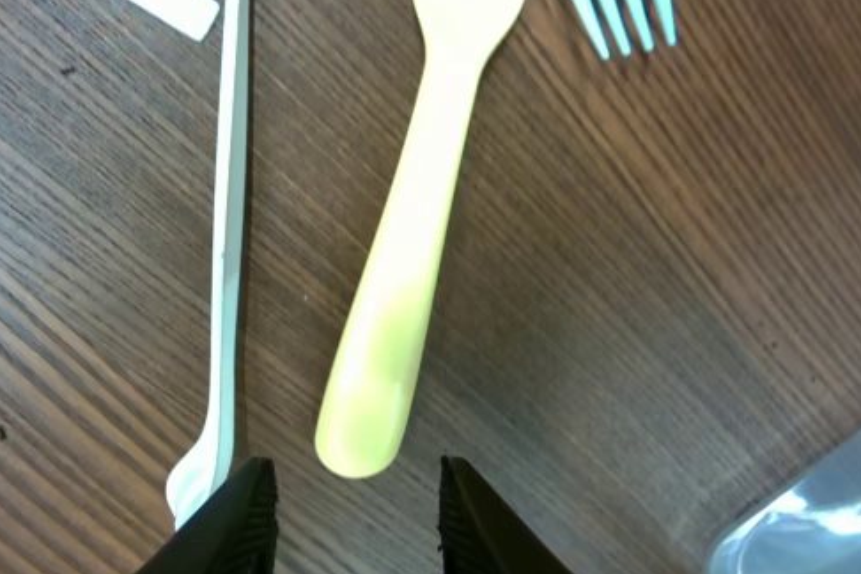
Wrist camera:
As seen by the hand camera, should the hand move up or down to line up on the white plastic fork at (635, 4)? up
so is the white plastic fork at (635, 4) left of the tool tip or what No
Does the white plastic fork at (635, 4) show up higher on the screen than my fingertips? Yes
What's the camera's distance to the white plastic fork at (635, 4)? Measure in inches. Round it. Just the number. 5
